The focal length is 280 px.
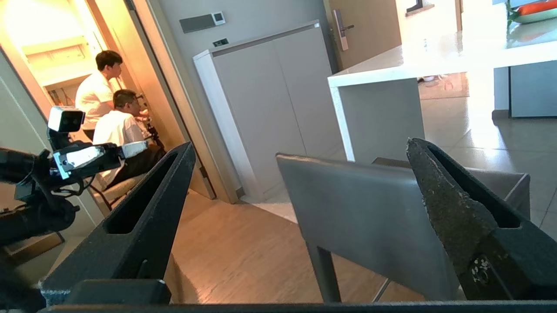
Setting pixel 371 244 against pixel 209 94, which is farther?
pixel 209 94

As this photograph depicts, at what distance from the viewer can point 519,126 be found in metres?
2.011

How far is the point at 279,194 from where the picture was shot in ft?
7.239

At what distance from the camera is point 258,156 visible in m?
2.115

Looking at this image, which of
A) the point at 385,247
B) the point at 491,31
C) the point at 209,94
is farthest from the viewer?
the point at 209,94

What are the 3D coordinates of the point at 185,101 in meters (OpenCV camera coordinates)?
(-0.695, -0.412, 2.029)

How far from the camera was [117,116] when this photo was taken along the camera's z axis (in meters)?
2.275

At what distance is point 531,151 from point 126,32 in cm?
284.2

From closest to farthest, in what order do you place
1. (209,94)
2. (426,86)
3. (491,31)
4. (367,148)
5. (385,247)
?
(385,247)
(491,31)
(367,148)
(209,94)
(426,86)

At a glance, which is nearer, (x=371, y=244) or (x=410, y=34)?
(x=371, y=244)

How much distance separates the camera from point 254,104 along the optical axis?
204.9 centimetres

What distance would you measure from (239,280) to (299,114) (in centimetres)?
135.2

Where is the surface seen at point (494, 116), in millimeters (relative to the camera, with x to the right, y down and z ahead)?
(1709, -338, 2260)

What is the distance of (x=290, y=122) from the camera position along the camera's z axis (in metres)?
2.266

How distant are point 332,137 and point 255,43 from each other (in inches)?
41.64

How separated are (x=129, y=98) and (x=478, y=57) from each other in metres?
2.514

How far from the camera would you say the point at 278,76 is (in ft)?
7.067

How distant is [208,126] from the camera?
208.1 centimetres

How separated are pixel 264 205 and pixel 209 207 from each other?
550 mm

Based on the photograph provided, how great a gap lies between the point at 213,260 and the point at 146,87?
5.083ft

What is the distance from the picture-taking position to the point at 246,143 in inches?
80.41

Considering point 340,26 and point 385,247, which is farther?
point 340,26

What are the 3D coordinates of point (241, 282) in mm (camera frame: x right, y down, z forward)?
(-206, 638, 1448)
